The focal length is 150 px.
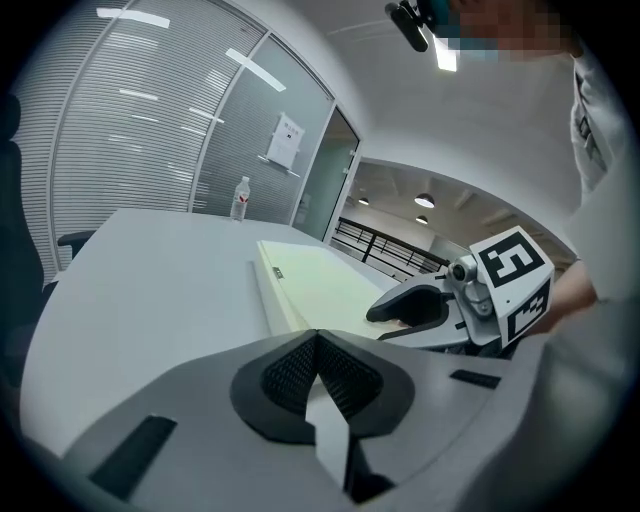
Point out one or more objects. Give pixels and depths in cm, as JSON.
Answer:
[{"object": "folder", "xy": [320, 285], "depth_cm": 24.9}]

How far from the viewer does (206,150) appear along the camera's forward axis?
0.790 m

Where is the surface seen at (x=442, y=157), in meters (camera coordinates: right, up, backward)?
(1.761, 1.391, -1.503)

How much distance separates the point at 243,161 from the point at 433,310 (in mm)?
1437

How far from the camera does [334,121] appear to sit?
1.576 metres

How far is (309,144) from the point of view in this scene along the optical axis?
4.653ft

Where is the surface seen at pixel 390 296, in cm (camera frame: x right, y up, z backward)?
(9.7, -5.2, -18.2)

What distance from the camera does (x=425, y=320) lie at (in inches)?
6.73

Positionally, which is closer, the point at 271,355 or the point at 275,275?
the point at 271,355

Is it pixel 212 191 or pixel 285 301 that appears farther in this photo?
pixel 212 191

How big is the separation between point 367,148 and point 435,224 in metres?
3.882

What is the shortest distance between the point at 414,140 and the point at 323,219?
1.921 meters

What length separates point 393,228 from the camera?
17.033ft

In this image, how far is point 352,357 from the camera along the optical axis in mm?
70

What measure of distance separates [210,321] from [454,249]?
22.379ft

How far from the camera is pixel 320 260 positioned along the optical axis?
37.1cm

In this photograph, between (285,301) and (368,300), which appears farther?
(368,300)

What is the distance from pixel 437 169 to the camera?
5.167ft
